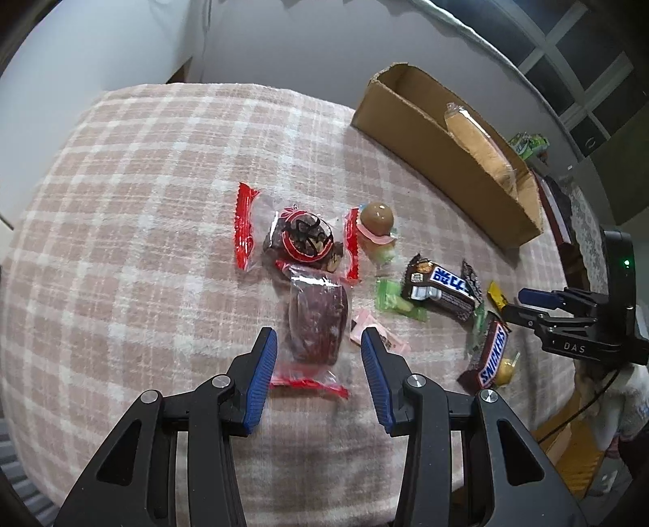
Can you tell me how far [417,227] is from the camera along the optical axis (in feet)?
0.706

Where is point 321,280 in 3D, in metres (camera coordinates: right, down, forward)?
(0.001, 0.006, 0.139)

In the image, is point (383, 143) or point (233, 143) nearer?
point (233, 143)

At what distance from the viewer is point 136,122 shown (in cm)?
16.4

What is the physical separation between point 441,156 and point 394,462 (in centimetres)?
27.1

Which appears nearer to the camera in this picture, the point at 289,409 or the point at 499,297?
the point at 289,409

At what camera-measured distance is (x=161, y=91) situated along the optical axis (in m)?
0.183

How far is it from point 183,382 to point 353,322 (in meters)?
0.114

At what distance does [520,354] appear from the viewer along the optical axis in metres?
0.207

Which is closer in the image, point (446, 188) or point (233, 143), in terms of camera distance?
point (233, 143)

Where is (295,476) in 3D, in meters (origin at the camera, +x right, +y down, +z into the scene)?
(-0.015, 0.129, 0.115)

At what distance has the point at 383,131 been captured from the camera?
22.6cm

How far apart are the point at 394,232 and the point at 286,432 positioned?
17.1cm

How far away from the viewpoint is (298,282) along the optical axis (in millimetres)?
135

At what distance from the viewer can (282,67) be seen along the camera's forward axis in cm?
50.7

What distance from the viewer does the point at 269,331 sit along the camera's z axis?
0.113 m

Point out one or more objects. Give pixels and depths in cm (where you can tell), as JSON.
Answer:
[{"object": "plaid-covered table", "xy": [122, 243], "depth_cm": 13.2}, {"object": "red-ended wrapper", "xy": [304, 239], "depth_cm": 14.7}, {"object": "round chocolate ball", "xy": [377, 219], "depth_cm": 18.3}, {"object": "pink packet", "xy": [365, 323]}]

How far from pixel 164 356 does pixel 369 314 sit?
13.5 centimetres
